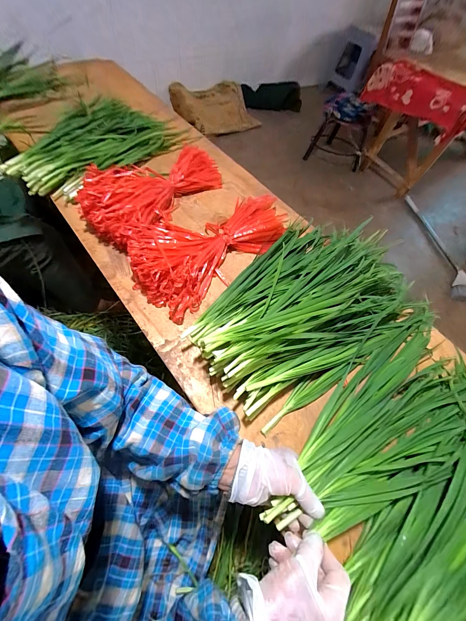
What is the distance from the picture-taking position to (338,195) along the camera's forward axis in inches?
61.44

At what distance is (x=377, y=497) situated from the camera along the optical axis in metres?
0.30

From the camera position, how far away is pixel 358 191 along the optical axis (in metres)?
1.51

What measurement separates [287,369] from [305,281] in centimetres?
15.3

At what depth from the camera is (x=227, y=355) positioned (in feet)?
1.13

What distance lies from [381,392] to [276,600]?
11.37 inches

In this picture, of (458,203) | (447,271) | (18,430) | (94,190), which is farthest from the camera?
(458,203)

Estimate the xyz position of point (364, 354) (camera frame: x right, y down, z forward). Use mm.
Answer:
(231, 77, 428)

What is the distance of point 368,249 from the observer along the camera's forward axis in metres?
0.49

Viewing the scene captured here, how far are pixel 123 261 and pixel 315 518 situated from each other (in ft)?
1.66

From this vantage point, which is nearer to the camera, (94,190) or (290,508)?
(290,508)

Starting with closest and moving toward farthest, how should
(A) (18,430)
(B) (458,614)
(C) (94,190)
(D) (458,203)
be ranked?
1. (A) (18,430)
2. (B) (458,614)
3. (C) (94,190)
4. (D) (458,203)

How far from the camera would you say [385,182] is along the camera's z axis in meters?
1.48

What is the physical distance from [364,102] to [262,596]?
2.05 metres

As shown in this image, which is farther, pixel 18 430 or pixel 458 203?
pixel 458 203

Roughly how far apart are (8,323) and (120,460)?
0.964 feet

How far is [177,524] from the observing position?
1.377ft

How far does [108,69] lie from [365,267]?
89.2cm

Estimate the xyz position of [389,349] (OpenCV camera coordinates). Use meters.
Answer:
(0.284, 0.070, 0.442)

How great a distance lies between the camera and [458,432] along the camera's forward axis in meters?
0.37

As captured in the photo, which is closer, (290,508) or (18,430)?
(18,430)

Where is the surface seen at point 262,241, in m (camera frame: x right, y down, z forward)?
(0.064, -0.149, 0.527)

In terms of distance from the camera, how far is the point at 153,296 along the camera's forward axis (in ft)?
1.46
